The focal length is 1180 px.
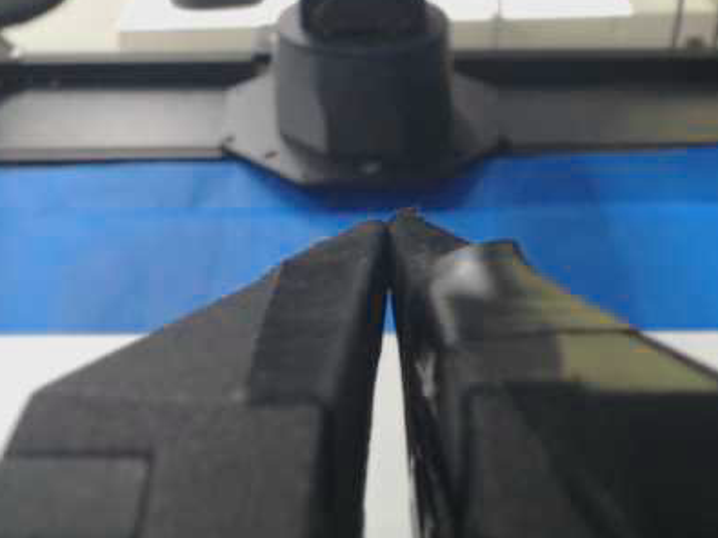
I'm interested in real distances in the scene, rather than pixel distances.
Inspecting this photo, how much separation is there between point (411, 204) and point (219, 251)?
13.2cm

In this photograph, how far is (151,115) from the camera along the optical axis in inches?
34.59

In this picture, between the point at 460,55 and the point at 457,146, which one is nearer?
the point at 457,146

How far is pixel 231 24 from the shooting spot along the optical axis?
4.078 ft

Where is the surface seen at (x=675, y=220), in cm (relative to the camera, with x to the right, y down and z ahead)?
(20.0, -3.0, 74.5)

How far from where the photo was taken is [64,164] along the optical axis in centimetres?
80.8

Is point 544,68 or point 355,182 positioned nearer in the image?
point 355,182

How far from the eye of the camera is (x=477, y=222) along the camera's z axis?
0.742 metres

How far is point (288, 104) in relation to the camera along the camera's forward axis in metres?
0.797

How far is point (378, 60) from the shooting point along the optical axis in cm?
74.7

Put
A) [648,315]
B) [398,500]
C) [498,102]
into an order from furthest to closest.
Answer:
[498,102]
[648,315]
[398,500]

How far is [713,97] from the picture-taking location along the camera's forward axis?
2.940 feet

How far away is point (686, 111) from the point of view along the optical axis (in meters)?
0.874

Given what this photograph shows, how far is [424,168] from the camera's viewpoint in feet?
2.543

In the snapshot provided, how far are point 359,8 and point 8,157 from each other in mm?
266

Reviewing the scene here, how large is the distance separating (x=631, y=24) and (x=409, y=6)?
2.023ft

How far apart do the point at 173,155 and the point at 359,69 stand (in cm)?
15.0

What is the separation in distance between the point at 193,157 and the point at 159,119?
8.0cm

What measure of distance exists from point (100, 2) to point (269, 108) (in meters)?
2.367

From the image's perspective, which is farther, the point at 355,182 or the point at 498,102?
the point at 498,102

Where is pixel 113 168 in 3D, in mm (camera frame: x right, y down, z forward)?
(-167, -69, 803)

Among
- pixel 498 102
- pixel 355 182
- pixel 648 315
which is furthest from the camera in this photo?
pixel 498 102

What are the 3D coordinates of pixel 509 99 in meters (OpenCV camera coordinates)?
(0.115, -0.129, 0.894)
